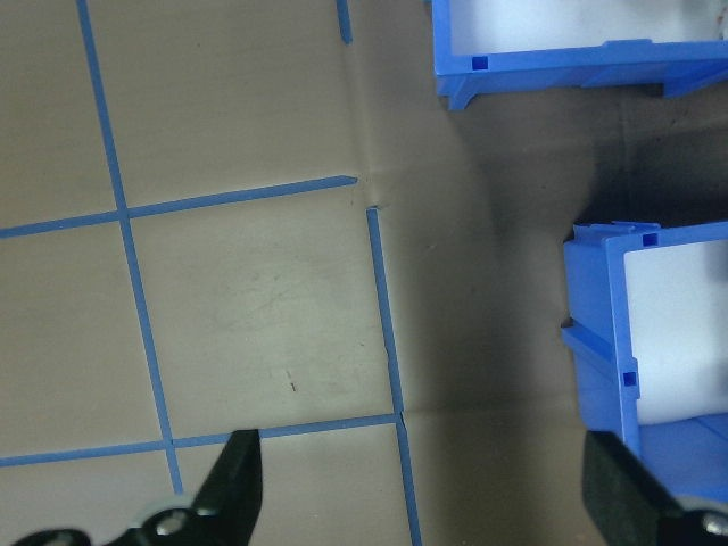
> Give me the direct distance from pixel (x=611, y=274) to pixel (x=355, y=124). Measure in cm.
26.2 centimetres
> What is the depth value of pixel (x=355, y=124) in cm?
49.4 centimetres
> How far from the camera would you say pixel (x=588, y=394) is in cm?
47.4 centimetres
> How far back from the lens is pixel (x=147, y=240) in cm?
52.1 centimetres
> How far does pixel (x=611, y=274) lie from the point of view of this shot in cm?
36.9 centimetres
